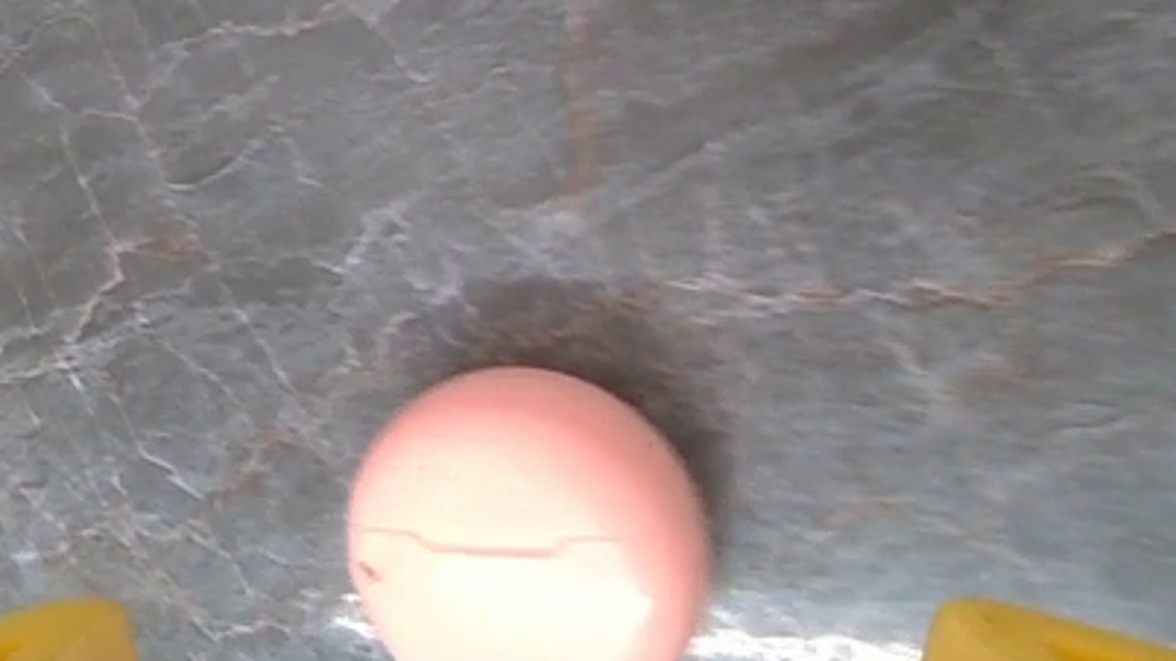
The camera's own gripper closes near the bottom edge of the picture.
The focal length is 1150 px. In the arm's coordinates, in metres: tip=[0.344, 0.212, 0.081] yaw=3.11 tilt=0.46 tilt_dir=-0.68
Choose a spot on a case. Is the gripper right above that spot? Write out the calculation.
Case: pixel (528, 545)
Going straight down, the gripper lands at: (706, 405)
Offset right in the picture ≈ -0.017 m
Offset up in the picture ≈ -0.014 m
Picture right, in the arm's axes = (cos(yaw), sin(yaw)) = (cos(3.11), sin(3.11)) = (-1.000, 0.032)
Picture up, in the arm's axes = (-sin(yaw), cos(yaw)) = (-0.032, -1.000)
Move = offset right × picture right + offset up × picture up = -0.017 × (-1.000, 0.032) + (-0.014) × (-0.032, -1.000) = (0.017, 0.013) m
Goal = tip + move = (0.344, 0.212) + (0.017, 0.013) = (0.361, 0.225) m
Length of the move = √(0.017² + 0.013²) = 0.021 m
Lined up (within 0.02 m)? 0.021 ≥ 0.02, so no
